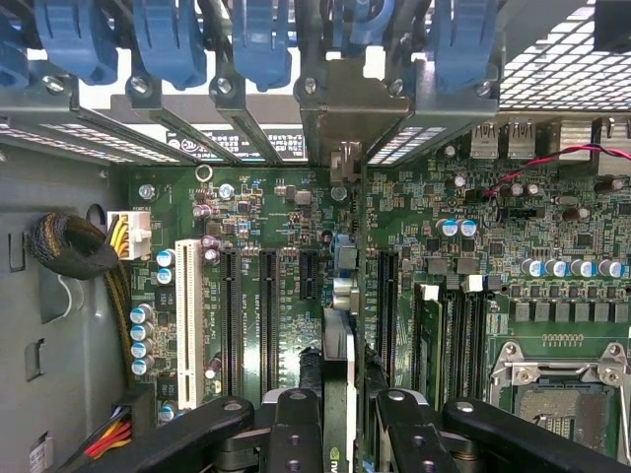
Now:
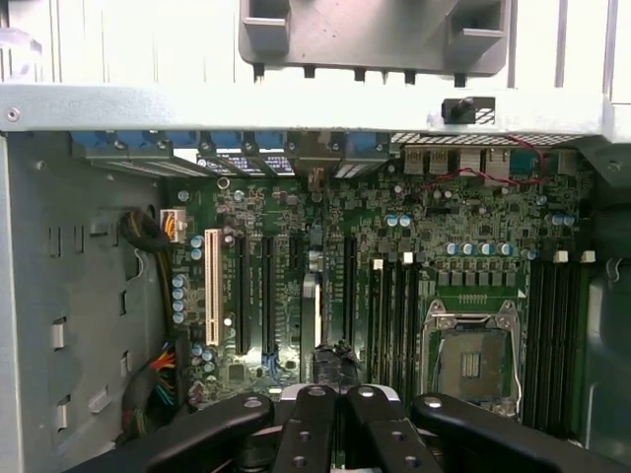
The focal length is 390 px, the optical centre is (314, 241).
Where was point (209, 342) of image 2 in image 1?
[183, 404]
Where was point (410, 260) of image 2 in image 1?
[479, 286]
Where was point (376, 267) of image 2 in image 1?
[428, 296]
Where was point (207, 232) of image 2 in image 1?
[179, 244]
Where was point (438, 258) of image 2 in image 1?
[513, 282]
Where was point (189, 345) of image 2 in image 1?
[156, 405]
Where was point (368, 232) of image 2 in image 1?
[413, 243]
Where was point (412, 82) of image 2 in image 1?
hidden
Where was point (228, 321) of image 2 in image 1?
[210, 373]
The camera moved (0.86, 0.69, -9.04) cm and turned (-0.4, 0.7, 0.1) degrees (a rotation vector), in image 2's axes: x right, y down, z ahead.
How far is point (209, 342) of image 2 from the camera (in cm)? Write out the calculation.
Same point in image 1: (183, 404)
Lens distortion: small
Corrected for the turn = (183, 404) rotated by (0.4, -0.7, -0.1) degrees = (178, 402)
Shift in y = 402 - 342 = 60 px
Pixels from centre = 402 - 241 = 161 px
Depth = (focal length * move down - pixels from centre * move ahead) / shift = (390 * 0.69 - 161 * (-9.04)) / 60 = (269.1 - (-1455.44)) / 60 = 1724.54 / 60 = 28.7 cm
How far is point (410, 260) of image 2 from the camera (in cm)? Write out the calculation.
Same point in image 1: (479, 286)
Lens distortion: small
Corrected for the turn = (479, 286) rotated by (0.4, -0.7, -0.1) degrees = (473, 283)
Shift in x = 473 - 410 = 63 px
Pixels from centre = 473 - 314 = 159 px
Depth = (focal length * move right - pixels from centre * move ahead) / shift = (390 * 0.86 - 159 * (-9.04)) / 63 = (335.4 - (-1437.36)) / 63 = 1772.76 / 63 = 28.1 cm
